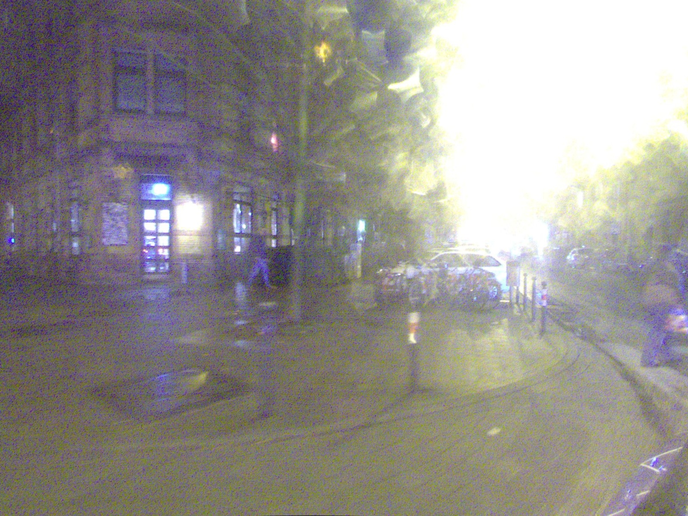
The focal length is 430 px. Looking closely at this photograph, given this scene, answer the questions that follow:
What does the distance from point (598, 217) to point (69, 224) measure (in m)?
42.9

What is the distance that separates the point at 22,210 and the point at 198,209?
12647 millimetres

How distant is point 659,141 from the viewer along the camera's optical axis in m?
29.2

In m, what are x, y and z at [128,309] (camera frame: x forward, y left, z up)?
(8.83, 4.60, -1.07)

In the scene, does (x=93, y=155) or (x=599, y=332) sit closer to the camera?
(x=599, y=332)

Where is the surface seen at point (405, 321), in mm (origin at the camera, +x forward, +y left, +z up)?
(8300, -1161, -1172)

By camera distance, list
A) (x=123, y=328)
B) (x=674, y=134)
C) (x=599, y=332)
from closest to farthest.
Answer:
(x=123, y=328) < (x=599, y=332) < (x=674, y=134)

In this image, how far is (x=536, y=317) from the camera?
9736mm

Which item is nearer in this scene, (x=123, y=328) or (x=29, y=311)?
(x=123, y=328)

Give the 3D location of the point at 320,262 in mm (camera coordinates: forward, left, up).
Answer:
(14297, 805, -148)

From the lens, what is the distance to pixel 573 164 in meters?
52.4

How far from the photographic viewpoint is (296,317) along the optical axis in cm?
724

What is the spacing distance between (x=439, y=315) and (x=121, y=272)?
10499 mm

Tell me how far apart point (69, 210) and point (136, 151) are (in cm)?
504

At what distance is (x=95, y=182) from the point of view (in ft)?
44.6

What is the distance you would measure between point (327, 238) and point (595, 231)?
29.6 metres

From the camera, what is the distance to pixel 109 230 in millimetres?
13716

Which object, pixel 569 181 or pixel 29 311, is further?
pixel 569 181

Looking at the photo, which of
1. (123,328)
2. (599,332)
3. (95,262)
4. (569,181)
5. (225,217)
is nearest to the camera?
(123,328)

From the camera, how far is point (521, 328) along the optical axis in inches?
323

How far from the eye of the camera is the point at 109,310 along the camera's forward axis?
875 centimetres

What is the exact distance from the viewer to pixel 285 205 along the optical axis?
68.3 ft

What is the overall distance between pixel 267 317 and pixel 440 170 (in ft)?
229
